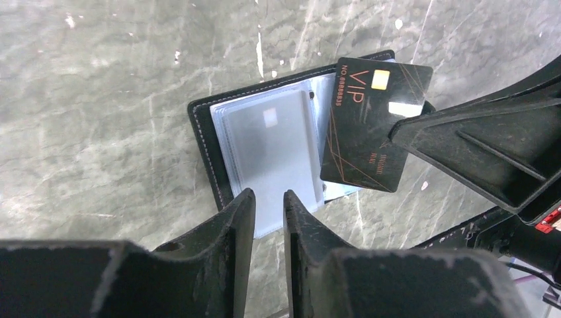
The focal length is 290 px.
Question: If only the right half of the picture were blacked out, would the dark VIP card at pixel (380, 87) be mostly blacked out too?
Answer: Yes.

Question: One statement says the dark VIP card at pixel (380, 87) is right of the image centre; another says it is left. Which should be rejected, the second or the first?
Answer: The second.

